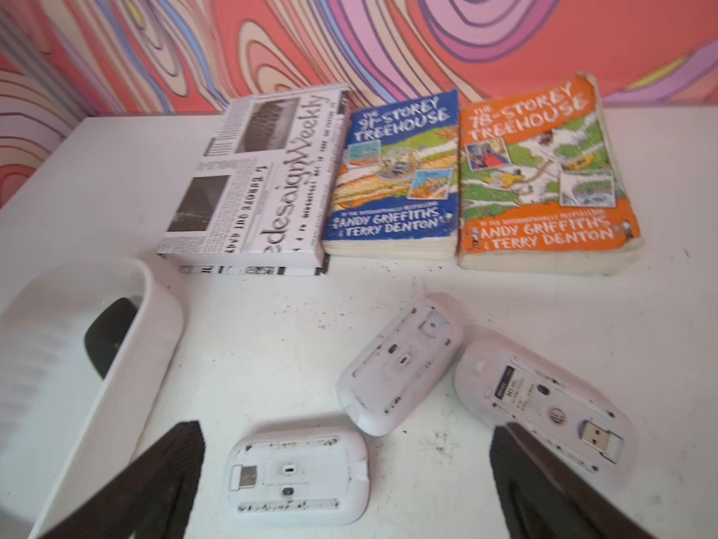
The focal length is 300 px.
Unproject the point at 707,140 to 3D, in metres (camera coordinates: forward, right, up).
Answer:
(0.307, 0.347, 0.119)

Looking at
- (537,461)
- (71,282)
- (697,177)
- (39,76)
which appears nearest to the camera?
(537,461)

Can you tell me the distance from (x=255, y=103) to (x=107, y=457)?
39.8 cm

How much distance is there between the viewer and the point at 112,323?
0.999 ft

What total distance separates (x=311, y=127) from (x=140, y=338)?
275 millimetres

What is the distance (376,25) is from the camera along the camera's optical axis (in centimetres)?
37.4

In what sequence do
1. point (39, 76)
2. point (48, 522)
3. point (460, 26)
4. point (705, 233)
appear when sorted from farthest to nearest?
point (39, 76), point (460, 26), point (705, 233), point (48, 522)

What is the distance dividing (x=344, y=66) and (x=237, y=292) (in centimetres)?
32.5

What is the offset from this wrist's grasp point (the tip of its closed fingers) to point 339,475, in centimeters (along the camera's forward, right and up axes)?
(11.2, -1.2, -8.2)

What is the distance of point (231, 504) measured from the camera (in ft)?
0.709

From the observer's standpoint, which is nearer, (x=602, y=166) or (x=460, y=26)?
(x=602, y=166)

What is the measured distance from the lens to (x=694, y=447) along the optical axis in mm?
203

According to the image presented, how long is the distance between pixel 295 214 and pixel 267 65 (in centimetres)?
28.4

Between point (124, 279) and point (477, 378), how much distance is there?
1.181 feet

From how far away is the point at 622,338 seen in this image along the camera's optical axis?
0.785 ft

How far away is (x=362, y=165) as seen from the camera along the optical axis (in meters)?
0.341

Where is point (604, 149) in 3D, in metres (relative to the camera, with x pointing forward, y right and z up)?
(0.275, 0.221, 0.100)

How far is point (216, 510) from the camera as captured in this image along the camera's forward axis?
0.234m

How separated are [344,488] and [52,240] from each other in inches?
20.18

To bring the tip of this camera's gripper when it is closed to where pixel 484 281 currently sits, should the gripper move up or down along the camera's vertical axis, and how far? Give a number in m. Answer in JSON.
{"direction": "up", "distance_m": 0.040}

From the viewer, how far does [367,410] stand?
22.5 cm

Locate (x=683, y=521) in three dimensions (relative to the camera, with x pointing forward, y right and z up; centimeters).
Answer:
(18.8, 19.7, -14.2)

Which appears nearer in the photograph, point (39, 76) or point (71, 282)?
point (71, 282)

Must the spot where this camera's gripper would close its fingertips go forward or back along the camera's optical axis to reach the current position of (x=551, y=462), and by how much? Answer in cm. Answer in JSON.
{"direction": "back", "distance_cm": 1.7}

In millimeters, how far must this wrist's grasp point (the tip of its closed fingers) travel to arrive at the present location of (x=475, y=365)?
161

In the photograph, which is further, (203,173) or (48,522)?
(203,173)

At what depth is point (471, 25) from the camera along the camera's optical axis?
0.357 meters
